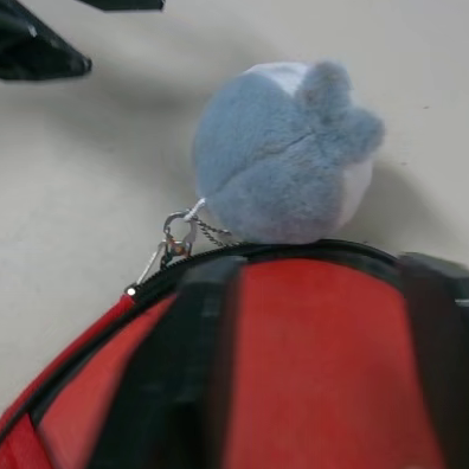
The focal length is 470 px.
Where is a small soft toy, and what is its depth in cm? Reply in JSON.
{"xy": [286, 146], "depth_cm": 16.1}
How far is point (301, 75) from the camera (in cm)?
16.8
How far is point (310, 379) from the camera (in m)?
0.16
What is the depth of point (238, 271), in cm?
9.2
